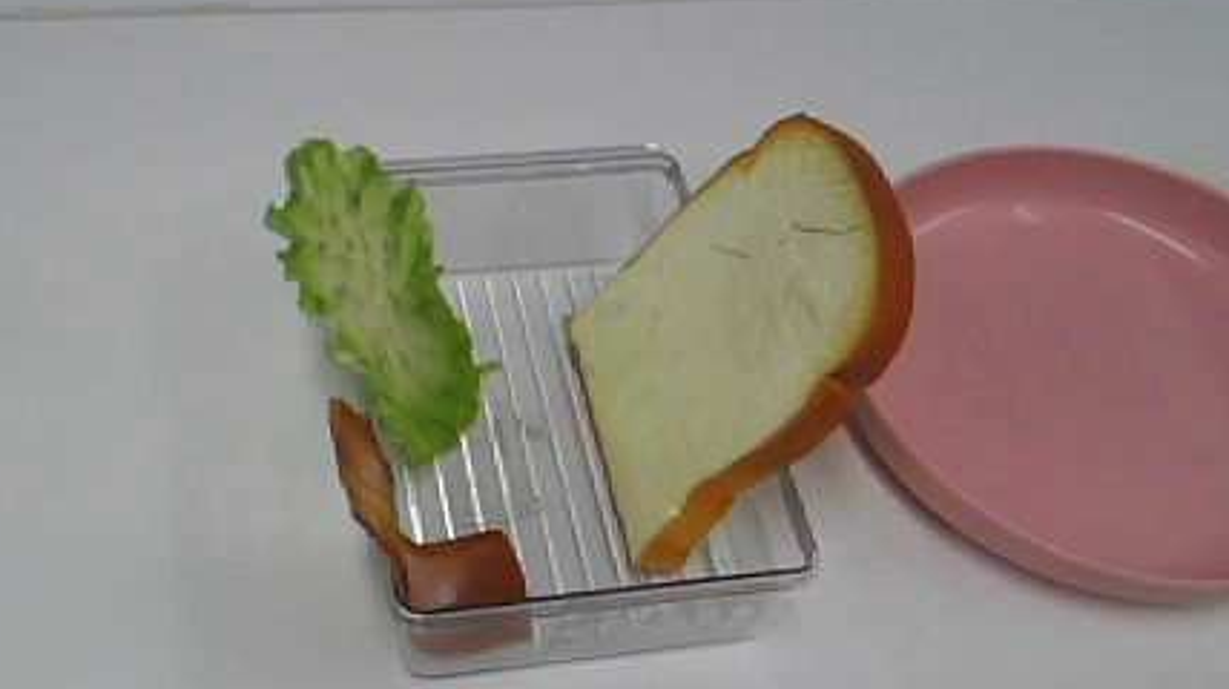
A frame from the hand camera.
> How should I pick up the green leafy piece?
Pinch it gently by its edge
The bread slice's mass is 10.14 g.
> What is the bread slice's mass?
The bread slice's mass is 10.14 g.
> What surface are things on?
A plain white tabletop
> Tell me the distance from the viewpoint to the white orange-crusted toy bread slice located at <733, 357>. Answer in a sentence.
Relative to the camera, the white orange-crusted toy bread slice located at <733, 357> sits at a depth of 45.2 cm.
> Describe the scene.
A clear plastic container with a ridged bottom sits on a white surface, holding a bread slice, a green lettuce-like leaf and a reddish-brown strip that looks like bacon. The food pieces may be toys. To the right is a round pink dish with nothing visible in it, partly cut off by the edge of the photo.
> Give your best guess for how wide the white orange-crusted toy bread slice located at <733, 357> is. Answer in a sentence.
The white orange-crusted toy bread slice located at <733, 357> is roughly 13.4 cm across.
